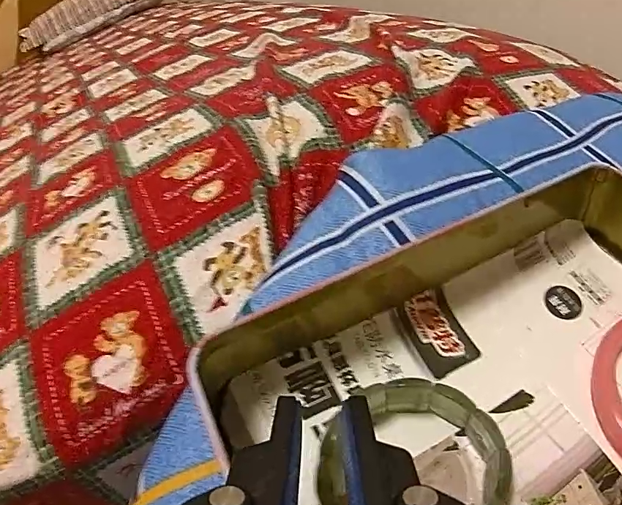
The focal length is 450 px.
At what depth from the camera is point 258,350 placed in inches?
5.81

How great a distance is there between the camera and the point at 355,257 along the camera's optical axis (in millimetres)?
205

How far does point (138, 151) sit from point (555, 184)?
1.067 ft

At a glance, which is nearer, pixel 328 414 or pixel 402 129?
pixel 328 414

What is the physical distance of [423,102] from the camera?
333 millimetres

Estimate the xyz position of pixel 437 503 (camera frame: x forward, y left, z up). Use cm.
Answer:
(7.2, -2.4, -4.6)

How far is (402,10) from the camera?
163.7 centimetres

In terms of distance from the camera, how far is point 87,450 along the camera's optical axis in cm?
20.1

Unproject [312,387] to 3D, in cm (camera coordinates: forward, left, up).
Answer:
(15.7, 0.0, -4.8)

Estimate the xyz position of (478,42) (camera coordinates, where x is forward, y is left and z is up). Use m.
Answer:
(0.436, -0.183, 0.237)

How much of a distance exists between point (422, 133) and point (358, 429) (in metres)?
0.258

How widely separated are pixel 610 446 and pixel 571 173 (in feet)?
0.374

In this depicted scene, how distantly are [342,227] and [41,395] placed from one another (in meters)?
0.188

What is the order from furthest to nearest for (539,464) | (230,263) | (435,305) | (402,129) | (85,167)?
(85,167)
(402,129)
(230,263)
(435,305)
(539,464)

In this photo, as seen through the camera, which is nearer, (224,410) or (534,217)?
(224,410)

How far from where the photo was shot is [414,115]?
32.4 centimetres

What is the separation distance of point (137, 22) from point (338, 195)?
1.355 metres

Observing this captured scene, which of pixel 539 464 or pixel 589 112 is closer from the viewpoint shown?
pixel 539 464

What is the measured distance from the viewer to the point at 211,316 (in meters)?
0.234

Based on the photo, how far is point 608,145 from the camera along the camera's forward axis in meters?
0.244

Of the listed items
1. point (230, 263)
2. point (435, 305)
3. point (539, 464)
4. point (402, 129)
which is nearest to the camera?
point (539, 464)

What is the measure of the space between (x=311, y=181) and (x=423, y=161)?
7.5cm

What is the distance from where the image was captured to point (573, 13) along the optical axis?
3.412ft
